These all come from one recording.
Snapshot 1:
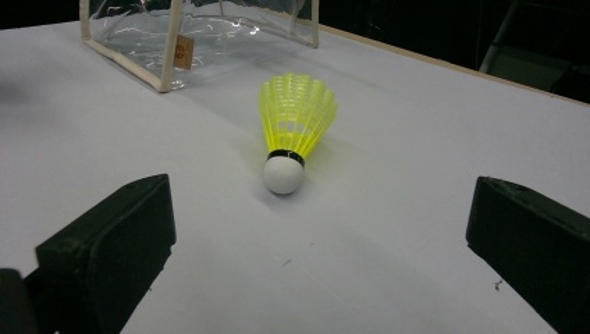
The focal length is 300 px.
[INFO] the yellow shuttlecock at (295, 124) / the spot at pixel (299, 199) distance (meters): 0.05
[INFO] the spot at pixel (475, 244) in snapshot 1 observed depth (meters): 0.09
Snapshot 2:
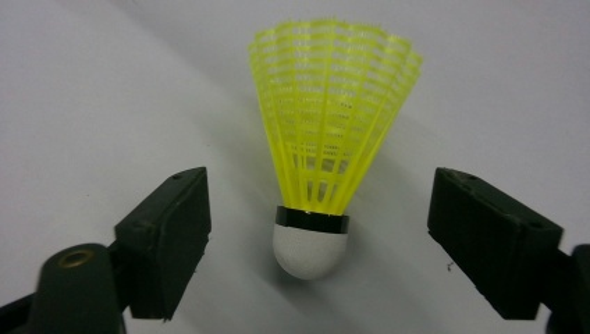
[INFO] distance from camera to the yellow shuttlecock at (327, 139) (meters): 0.10
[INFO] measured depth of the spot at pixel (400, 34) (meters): 0.17
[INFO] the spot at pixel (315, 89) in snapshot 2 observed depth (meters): 0.09
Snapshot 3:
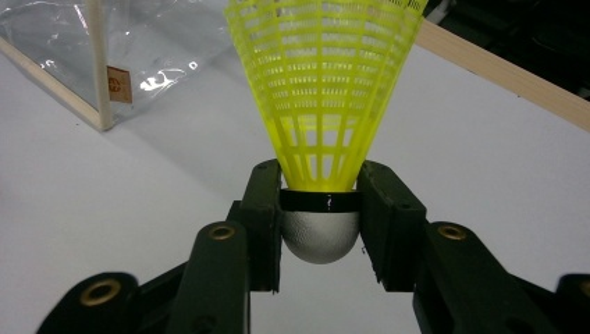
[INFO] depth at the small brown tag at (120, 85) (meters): 0.25
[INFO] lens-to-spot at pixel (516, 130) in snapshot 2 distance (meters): 0.15
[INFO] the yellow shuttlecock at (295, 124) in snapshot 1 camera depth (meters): 0.21
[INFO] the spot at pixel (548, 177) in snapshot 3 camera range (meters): 0.30
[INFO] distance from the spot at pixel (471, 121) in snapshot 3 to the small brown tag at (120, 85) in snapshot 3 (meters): 0.34
